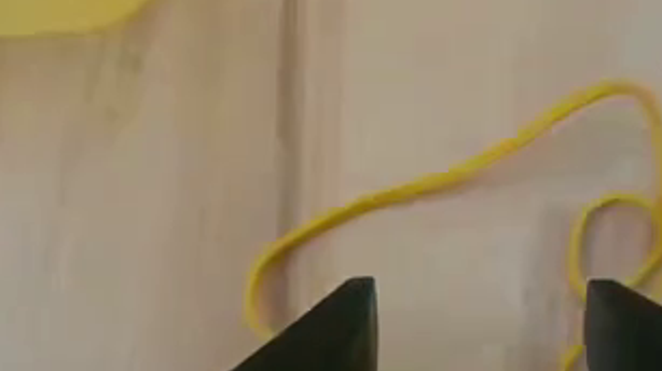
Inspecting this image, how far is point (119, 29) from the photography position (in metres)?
0.191

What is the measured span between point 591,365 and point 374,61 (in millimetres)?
101

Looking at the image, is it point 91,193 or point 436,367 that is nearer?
point 436,367

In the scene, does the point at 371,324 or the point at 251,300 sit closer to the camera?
the point at 371,324

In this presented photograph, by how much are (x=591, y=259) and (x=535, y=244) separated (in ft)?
0.043

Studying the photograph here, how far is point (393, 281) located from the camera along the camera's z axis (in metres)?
0.161

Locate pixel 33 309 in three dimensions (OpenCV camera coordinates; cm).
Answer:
(-7.0, 3.0, 17.6)

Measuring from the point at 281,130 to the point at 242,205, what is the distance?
2.1 centimetres

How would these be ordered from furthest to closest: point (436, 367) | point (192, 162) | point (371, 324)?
point (192, 162)
point (436, 367)
point (371, 324)

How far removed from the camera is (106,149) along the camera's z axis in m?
0.183

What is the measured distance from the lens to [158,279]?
172 mm

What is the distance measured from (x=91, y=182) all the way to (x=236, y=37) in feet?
0.167

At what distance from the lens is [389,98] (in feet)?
0.567

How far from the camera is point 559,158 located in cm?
16.1

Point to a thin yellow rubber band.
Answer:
(436,182)

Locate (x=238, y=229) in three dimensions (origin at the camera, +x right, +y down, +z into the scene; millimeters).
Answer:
(-21, 11, 171)

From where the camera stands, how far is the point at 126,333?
17.0cm

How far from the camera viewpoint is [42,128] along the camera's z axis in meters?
0.188
